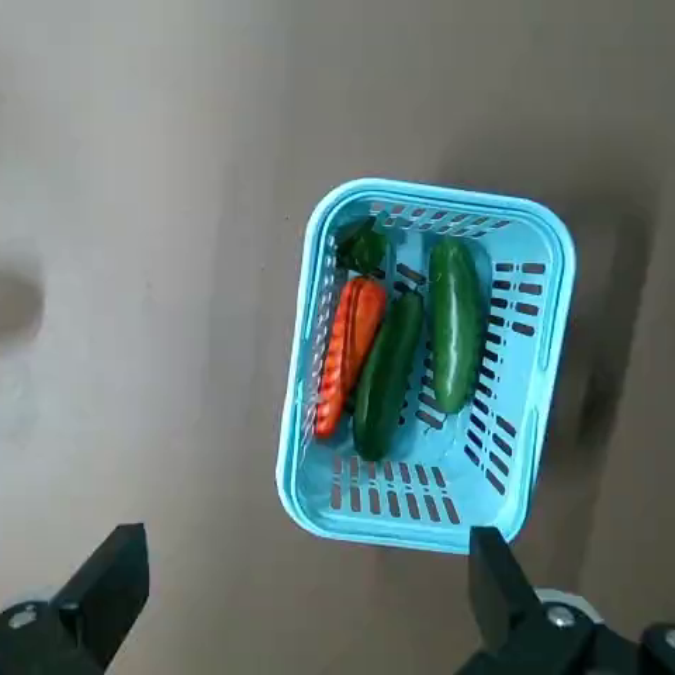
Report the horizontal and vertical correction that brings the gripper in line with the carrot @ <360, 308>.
Right by 0.025 m; up by 0.042 m
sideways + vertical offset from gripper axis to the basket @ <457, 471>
Right by 0.120 m; down by 0.118 m
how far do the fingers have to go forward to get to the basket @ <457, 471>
About 0.366 m
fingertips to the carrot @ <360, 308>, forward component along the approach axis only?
About 0.360 m
